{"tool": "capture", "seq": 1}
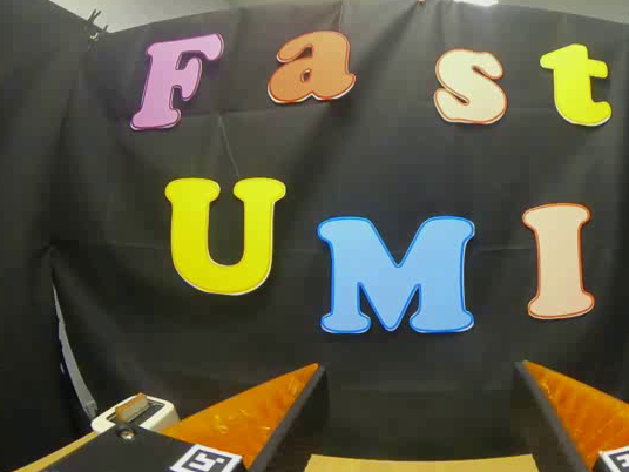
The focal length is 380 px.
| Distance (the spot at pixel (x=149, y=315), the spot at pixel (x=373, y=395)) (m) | 0.627 |
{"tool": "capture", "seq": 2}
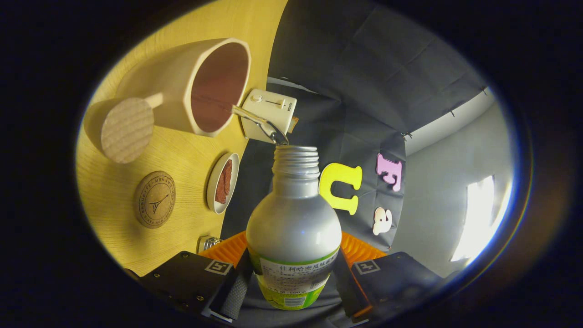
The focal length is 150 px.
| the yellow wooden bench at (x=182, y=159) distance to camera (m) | 0.197 |
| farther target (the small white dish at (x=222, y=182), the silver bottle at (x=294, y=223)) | small white dish |
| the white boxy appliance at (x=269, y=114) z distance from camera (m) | 0.396 |
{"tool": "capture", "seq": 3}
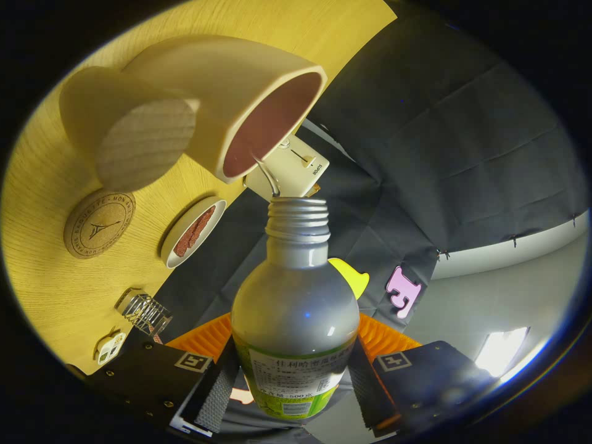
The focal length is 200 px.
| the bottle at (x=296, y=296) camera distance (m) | 0.079 |
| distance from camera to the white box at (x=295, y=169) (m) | 0.433 |
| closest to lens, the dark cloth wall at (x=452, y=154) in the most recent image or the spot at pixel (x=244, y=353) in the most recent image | spot at pixel (x=244, y=353) in the most recent image |
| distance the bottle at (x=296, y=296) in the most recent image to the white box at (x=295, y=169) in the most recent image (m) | 0.391 |
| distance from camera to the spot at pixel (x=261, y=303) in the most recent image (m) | 0.079 |
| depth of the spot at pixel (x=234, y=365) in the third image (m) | 0.082 |
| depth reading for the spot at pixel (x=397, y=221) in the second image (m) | 1.014 |
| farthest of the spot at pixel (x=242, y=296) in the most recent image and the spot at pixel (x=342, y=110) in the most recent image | spot at pixel (x=342, y=110) in the most recent image |
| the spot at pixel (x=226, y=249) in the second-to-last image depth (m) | 0.088 |
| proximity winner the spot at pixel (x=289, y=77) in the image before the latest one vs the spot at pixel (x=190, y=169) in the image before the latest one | spot at pixel (x=190, y=169) in the image before the latest one |
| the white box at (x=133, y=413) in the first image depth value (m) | 0.682 |
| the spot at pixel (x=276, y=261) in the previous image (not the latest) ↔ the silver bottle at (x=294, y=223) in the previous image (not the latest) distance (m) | 0.031 |
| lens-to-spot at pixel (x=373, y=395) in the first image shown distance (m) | 0.817 |
